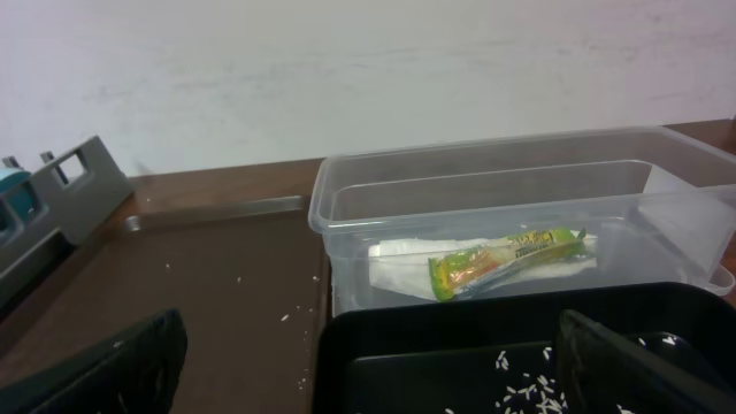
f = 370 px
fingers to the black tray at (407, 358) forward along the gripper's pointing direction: 14 centimetres
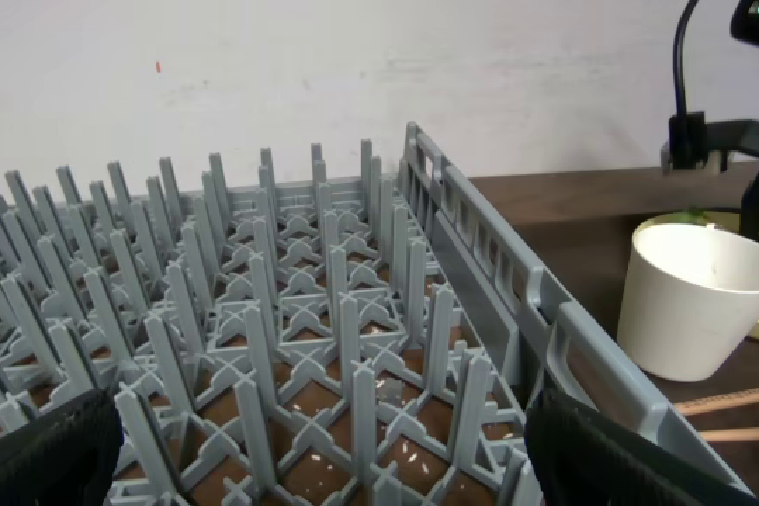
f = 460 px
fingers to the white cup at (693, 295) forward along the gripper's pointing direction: 16 centimetres
